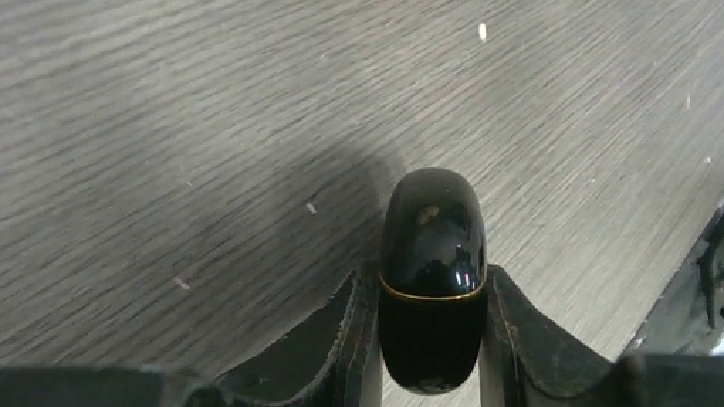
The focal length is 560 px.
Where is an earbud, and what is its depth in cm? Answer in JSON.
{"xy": [433, 236], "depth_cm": 11.6}
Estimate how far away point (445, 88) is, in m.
0.17
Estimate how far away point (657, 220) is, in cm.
30.6
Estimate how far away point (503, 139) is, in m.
0.19
